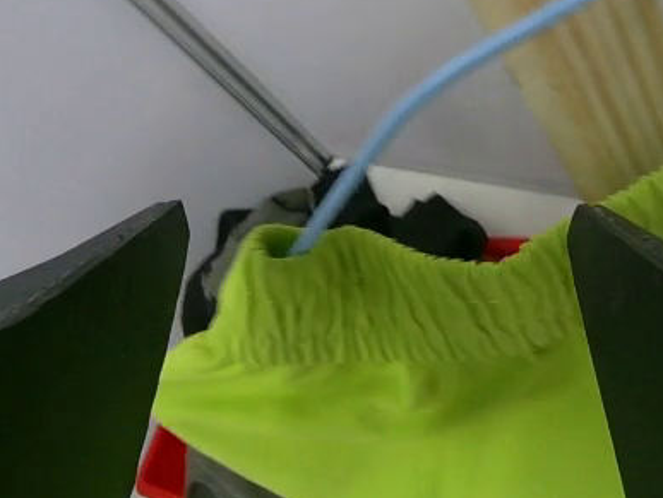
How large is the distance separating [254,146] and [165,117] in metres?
0.124

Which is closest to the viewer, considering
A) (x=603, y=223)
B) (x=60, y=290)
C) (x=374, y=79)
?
(x=60, y=290)

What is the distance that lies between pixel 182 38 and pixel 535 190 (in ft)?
1.321

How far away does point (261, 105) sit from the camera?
31.28 inches

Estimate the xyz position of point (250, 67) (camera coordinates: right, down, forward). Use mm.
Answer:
(-89, -208, 741)

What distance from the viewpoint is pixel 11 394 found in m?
0.085

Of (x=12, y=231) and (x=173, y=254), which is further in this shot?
(x=12, y=231)

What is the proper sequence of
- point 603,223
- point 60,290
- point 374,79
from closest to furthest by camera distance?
1. point 60,290
2. point 603,223
3. point 374,79

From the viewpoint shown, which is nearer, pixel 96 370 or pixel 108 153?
pixel 96 370

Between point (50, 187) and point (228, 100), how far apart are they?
0.222 m

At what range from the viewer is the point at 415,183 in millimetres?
721

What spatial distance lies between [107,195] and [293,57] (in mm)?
257

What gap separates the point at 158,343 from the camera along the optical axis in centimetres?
13.5

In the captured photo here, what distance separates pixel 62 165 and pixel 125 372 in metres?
0.632

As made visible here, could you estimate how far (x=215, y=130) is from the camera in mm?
792

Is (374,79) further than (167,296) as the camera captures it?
Yes

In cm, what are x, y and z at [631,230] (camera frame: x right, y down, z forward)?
(5.6, -0.4, 12.1)

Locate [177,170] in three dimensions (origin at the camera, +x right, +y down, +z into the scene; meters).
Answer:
(-0.176, -0.096, 0.779)

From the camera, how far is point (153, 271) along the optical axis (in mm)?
130

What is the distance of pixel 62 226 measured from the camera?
27.98 inches

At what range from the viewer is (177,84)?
0.747m

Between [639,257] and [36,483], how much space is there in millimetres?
97

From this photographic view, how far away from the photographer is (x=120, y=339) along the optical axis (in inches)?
4.58
